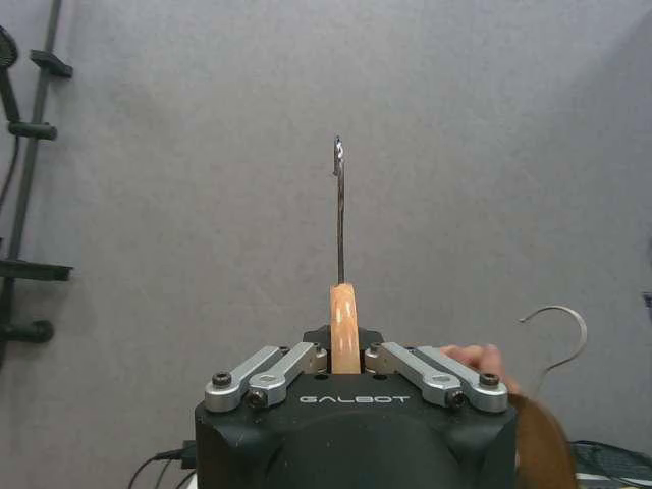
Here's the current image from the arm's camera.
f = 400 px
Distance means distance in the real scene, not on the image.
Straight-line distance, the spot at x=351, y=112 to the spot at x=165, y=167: 0.550 m.
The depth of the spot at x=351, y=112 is 1.157 m.
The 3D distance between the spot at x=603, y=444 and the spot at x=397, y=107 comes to 1.153 m.
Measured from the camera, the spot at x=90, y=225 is 1.081 m away.
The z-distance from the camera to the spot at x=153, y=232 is 1.092 m.
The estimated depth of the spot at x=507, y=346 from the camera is 1.140 m.
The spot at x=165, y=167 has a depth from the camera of 1.107 m.
